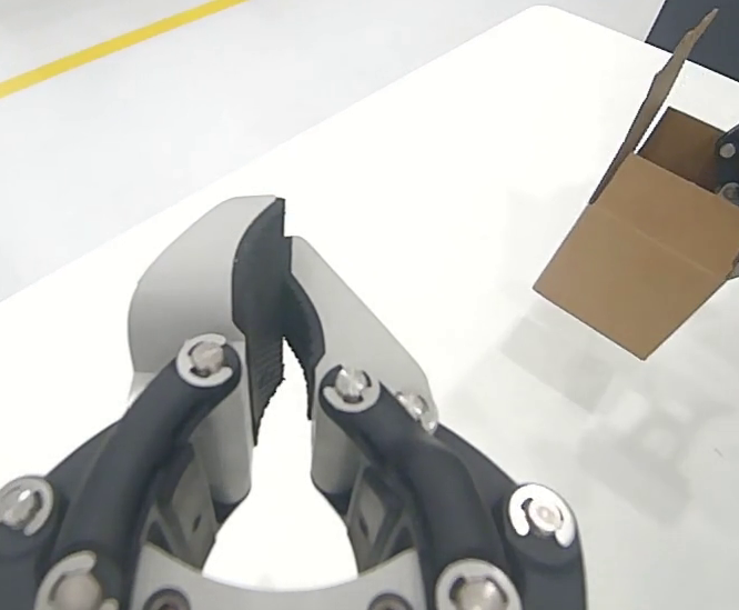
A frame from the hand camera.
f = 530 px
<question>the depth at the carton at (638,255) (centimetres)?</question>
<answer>approximately 33.0 cm</answer>
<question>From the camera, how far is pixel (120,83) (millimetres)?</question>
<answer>approximately 1636 mm</answer>
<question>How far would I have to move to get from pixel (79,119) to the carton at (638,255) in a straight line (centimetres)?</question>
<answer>approximately 169.0 cm</answer>
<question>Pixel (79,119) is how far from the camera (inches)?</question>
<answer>approximately 59.6 in</answer>
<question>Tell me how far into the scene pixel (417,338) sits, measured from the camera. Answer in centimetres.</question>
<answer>approximately 44.6 cm</answer>
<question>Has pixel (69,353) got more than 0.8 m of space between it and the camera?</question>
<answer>no</answer>
